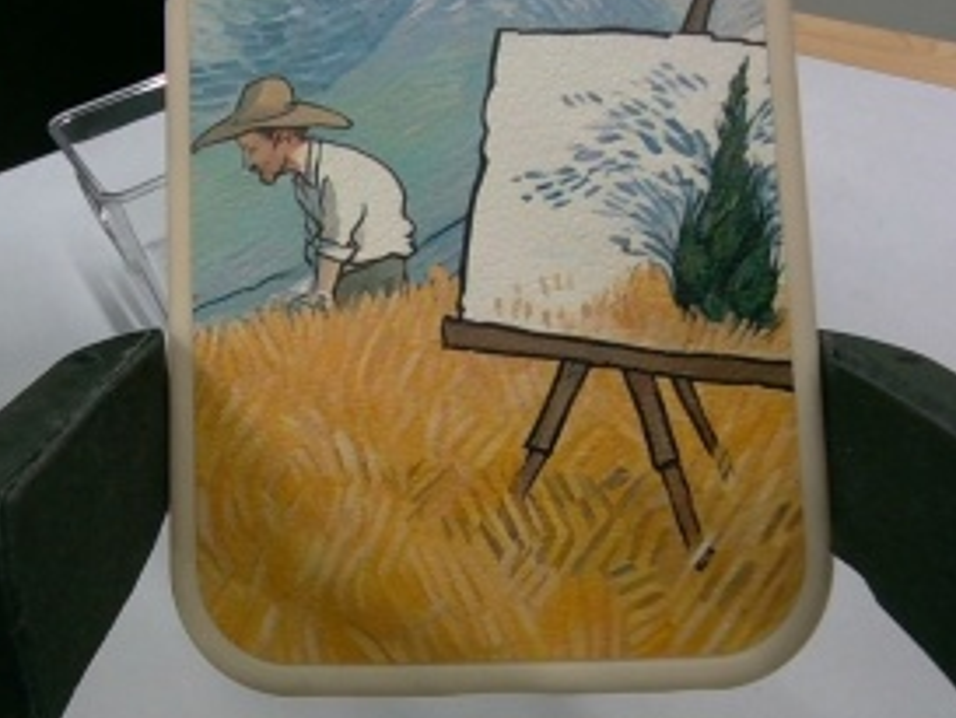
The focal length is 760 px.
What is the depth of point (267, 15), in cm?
9.3
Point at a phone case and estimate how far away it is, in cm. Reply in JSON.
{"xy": [495, 330], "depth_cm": 8.8}
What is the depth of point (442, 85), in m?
0.092
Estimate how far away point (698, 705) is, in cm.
17.4
